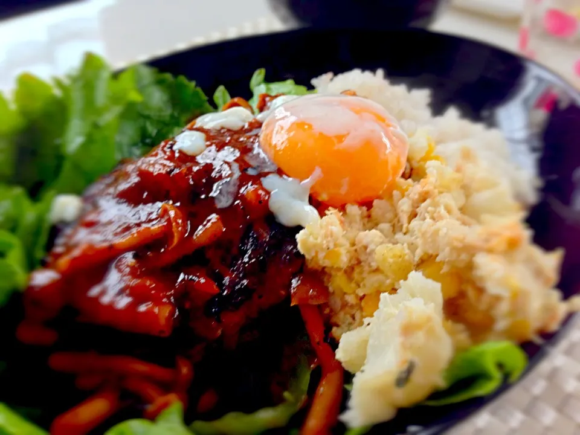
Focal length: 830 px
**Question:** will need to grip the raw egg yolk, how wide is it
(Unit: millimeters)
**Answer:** about 41 millimetres

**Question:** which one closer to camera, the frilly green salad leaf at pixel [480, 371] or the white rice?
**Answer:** the frilly green salad leaf

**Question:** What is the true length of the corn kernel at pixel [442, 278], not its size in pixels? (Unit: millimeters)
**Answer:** about 11 millimetres

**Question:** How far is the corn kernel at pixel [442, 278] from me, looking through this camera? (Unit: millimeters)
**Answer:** about 192 millimetres

